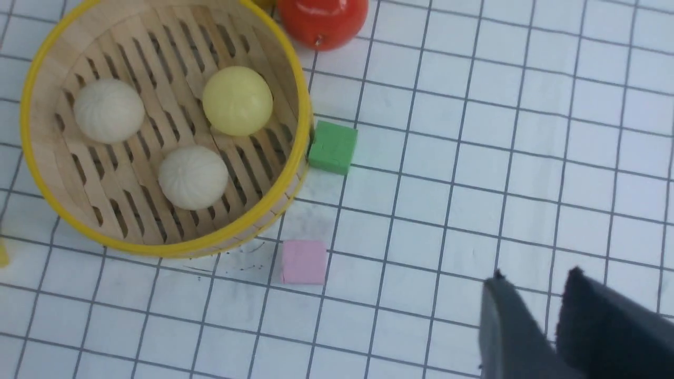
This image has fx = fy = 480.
1. What is the distance between point (459, 319) and point (321, 339), measured point to point (centimetres)?
12.0 cm
2. From the camera, how far is point (119, 118) (centimetres)?
37.6 cm
3. Point (459, 319) is how far from the camera (centimetres)?
41.2 cm
4. What's the depth to point (321, 339) (centimetres)?
41.1 cm
5. Find out if point (275, 32) is farther than 16 cm from the camera
True or false?
True
6. Could you estimate how far point (292, 352) is from the camera (centimetres)?
41.0 cm
7. Find the distance between point (319, 291) and the camera. Give it in centimetres.
41.8 cm
8. i need the depth for point (112, 237)
Give it in centimetres.
38.3 cm
